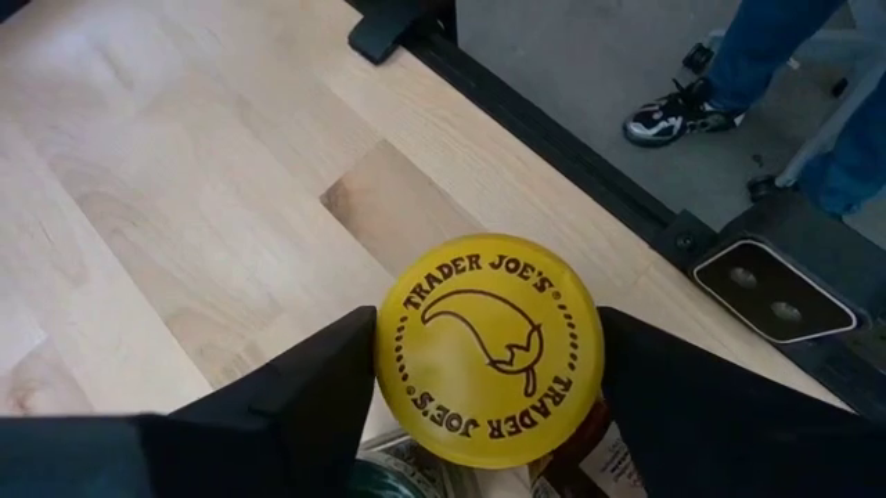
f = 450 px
width across the yellow lid = 4.6 cm
camera range to the yellow lid = 9.1 cm
